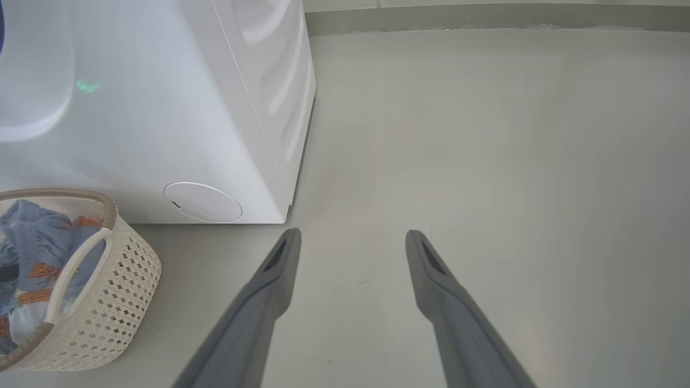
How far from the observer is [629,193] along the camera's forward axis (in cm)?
41.0

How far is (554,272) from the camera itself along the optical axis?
351 mm

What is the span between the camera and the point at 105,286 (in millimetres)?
302

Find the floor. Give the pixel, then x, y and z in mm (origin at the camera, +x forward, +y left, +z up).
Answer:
[484, 161], at (481, -259, 59)

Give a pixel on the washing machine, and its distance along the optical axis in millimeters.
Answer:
(161, 107), 246 millimeters

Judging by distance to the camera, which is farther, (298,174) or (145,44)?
(298,174)

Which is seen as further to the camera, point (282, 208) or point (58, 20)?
point (282, 208)

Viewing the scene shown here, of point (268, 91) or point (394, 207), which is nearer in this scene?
point (268, 91)

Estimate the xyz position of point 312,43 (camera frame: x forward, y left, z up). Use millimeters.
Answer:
(844, 91, 477)

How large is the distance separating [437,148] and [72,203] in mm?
593

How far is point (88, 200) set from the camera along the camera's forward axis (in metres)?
0.36

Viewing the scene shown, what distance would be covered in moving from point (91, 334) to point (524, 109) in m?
0.80

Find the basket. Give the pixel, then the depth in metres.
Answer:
(107, 301), 0.305 metres

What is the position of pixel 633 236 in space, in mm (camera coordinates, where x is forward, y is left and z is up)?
(367, -424, -61)

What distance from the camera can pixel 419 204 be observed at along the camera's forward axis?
43.8cm

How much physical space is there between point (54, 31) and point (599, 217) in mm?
672

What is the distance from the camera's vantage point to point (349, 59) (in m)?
0.76

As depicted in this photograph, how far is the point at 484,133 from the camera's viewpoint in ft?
1.73

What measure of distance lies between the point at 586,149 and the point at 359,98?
463mm

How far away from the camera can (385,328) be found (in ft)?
1.09
